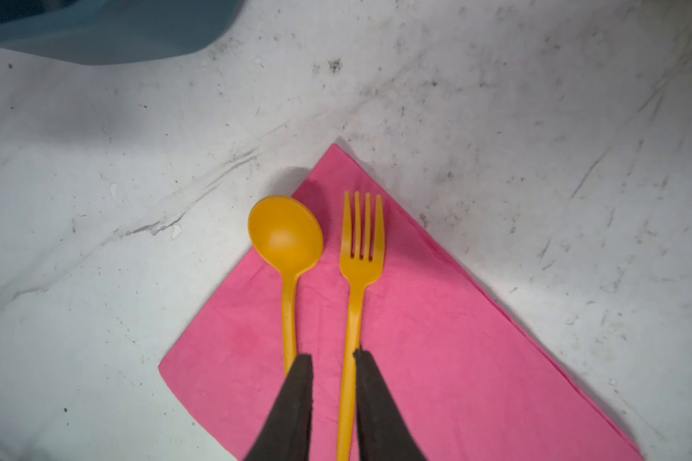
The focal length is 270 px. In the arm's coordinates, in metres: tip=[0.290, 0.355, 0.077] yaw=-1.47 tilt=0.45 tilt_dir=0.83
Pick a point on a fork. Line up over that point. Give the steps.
Fork: pixel (361, 244)
Where the gripper would land: (356, 301)
Offset right in the image ≈ 0.002 m
Offset up in the image ≈ 0.027 m
Image right, in the arm's axes = (cos(yaw), sin(yaw)) = (cos(-1.47), sin(-1.47)) = (0.101, -0.995)
Image up, in the arm's axes = (-sin(yaw), cos(yaw)) = (0.995, 0.101)
Move = offset right × image right + offset up × image up = 0.002 × (0.101, -0.995) + 0.027 × (0.995, 0.101) = (0.027, 0.001) m
Target = tip + move = (0.290, 0.355) + (0.027, 0.001) = (0.317, 0.356) m
Length of the move = √(0.027² + 0.001²) = 0.027 m
Lined up to begin with (within 0.02 m)? 0.027 ≥ 0.02, so no
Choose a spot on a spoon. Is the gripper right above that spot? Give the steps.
Spoon: pixel (286, 238)
Where the gripper would land: (356, 301)
Offset right in the image ≈ -0.036 m
Offset up in the image ≈ 0.030 m
Image right, in the arm's axes = (cos(yaw), sin(yaw)) = (cos(-1.47), sin(-1.47)) = (0.101, -0.995)
Image up, in the arm's axes = (-sin(yaw), cos(yaw)) = (0.995, 0.101)
Move = offset right × image right + offset up × image up = -0.036 × (0.101, -0.995) + 0.030 × (0.995, 0.101) = (0.026, 0.039) m
Target = tip + move = (0.290, 0.355) + (0.026, 0.039) = (0.316, 0.394) m
Length of the move = √(0.026² + 0.039²) = 0.047 m
Lined up (within 0.02 m)? 0.047 ≥ 0.02, so no
